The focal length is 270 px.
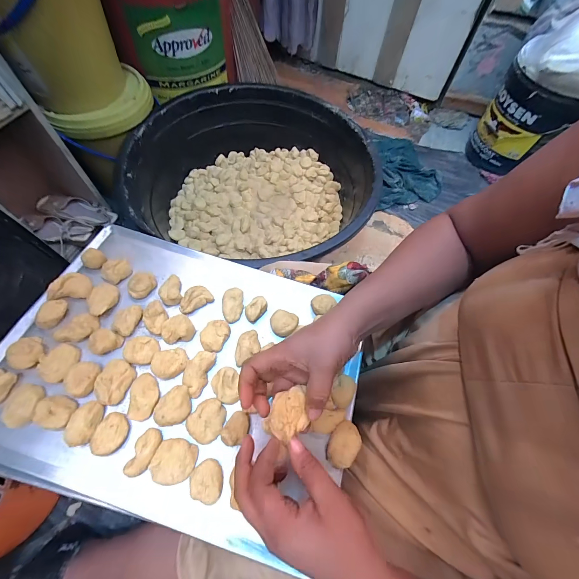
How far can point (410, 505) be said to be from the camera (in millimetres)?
331

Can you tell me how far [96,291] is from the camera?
39.1cm

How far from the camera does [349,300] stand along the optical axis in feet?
1.011

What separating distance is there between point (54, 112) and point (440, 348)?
3.355 feet

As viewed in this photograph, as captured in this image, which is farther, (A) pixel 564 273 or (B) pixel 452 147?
(B) pixel 452 147

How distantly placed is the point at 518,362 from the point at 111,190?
107.2 cm

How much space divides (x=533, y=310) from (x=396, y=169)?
1.001 m

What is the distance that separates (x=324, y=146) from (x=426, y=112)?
657 mm

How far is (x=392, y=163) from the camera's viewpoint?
3.538 feet

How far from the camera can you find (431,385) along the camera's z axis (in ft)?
0.980

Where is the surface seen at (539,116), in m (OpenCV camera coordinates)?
(0.780, -0.540, 0.849)

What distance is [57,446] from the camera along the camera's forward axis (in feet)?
1.023

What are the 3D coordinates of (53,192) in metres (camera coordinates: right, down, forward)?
(-0.761, -0.314, 0.877)

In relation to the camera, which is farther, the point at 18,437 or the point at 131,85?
the point at 131,85

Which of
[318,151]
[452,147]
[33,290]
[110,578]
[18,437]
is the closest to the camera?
[18,437]

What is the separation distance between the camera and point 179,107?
2.813 feet

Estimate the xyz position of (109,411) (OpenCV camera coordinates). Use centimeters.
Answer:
(-21.5, 14.5, 32.6)

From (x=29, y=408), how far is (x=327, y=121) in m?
1.012

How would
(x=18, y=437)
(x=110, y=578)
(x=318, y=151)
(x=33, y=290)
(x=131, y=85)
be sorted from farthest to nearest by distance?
(x=318, y=151) → (x=131, y=85) → (x=33, y=290) → (x=110, y=578) → (x=18, y=437)

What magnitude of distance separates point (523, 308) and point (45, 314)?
0.526m

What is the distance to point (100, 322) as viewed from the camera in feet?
1.246

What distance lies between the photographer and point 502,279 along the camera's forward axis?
0.244 meters

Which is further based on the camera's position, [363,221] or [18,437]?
[363,221]
